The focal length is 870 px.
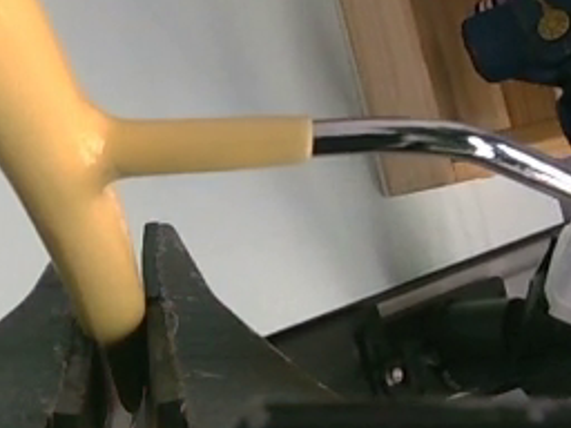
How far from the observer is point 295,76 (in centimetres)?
62.5

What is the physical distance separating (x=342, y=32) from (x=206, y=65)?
6.13 inches

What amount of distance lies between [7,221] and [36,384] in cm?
37.1

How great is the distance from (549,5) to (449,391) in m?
0.28

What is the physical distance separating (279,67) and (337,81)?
6.5 cm

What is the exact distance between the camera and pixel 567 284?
571 mm

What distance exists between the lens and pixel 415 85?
2.143ft

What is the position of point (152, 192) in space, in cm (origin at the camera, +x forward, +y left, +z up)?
(50.8, 7.8, 1.3)

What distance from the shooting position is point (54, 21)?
0.47 metres

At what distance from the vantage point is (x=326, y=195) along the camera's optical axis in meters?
0.63

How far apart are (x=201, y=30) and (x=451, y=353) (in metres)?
0.29

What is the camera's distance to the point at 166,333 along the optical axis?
9.7cm

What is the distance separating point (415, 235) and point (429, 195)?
1.64 inches

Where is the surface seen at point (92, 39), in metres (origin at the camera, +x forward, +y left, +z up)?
(0.489, 0.111, 0.101)

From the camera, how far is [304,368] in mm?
581

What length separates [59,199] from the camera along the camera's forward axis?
86mm

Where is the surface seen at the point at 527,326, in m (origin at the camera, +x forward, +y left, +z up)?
(0.610, -0.154, -0.072)

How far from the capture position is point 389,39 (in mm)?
657
